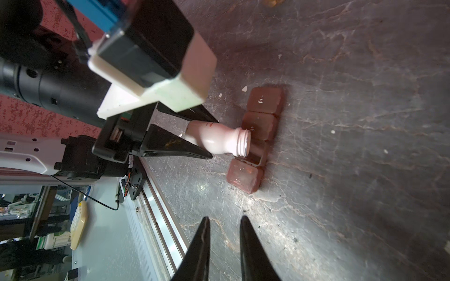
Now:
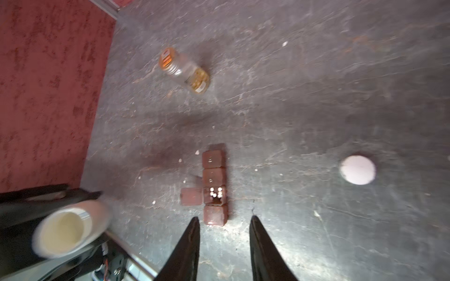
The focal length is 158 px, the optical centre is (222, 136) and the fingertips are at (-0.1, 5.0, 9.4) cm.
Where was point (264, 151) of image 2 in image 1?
[364, 104]
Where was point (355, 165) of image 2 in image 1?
out of view
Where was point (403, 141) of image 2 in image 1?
out of view
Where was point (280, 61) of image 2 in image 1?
out of view
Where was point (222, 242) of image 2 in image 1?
[242, 209]
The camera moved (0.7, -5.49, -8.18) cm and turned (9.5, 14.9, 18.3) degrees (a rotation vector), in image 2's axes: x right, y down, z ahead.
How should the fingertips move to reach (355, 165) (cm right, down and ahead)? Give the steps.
Match in image 1: out of view, so can't triangulate
Depth by eye ≈ 18.7 cm
Right of the camera ≈ 15.7 cm
Down from the camera ≈ 3.2 cm
From the fingertips = (right, down, depth) − fingertips = (15.7, 3.2, 18.7) − (-0.1, 5.0, 9.4) = (15.8, -1.8, 9.3) cm
Would closing now pinch that exact spot? no
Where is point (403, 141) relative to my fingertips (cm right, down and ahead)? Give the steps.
Match in image 1: out of view, so can't triangulate
Depth by eye ≈ 17.8 cm
Right of the camera = (x − centre x) × depth ÷ focal length = (403 − 222) × 17.8 ÷ 158 = 20.4 cm
Down from the camera = (y − centre y) × depth ÷ focal length = (141 − 136) × 17.8 ÷ 158 = 0.6 cm
From the fingertips = (right, down, depth) − fingertips = (20.4, 0.6, 17.8) − (-0.1, 5.0, 9.4) = (20.5, -4.4, 8.4) cm
Would closing now pinch that exact spot? no
